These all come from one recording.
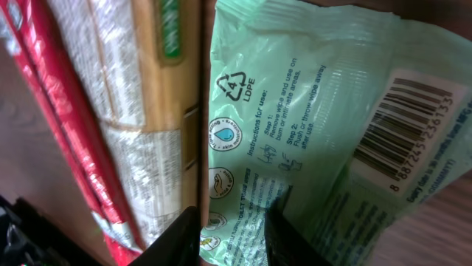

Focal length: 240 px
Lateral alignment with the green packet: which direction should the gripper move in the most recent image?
right
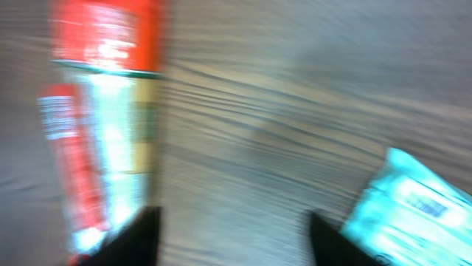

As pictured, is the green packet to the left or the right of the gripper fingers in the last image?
right
